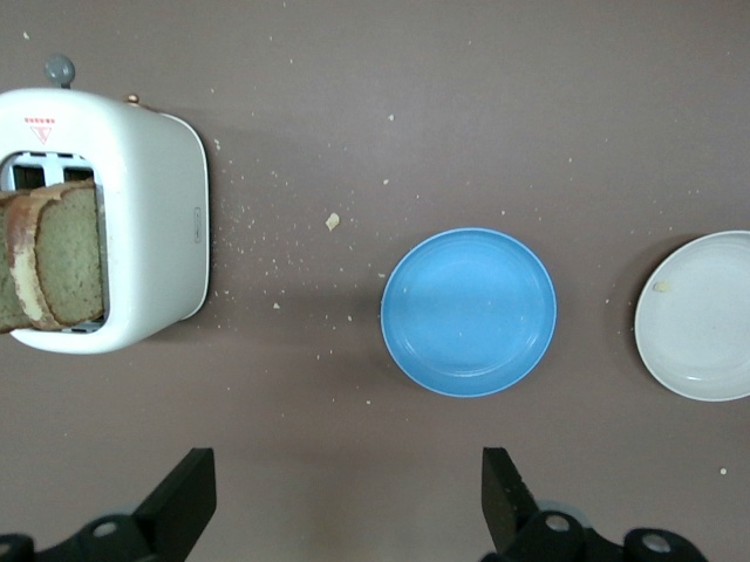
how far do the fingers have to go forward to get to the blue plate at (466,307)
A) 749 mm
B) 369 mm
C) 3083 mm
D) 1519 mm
B
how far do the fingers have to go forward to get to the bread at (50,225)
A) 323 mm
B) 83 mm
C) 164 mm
C
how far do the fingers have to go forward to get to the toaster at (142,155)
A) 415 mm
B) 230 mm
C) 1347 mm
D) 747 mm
B
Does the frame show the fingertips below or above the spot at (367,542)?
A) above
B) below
A
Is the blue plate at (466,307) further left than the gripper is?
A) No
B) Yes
A
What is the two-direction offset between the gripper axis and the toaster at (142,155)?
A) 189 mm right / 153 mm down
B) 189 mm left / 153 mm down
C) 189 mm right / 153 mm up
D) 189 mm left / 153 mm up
D
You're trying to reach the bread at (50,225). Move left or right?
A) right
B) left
B
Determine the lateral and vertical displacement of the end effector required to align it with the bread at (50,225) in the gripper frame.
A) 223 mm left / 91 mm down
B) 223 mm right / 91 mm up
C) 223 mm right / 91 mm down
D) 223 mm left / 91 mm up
D
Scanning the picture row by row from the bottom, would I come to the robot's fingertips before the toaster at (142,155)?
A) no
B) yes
B
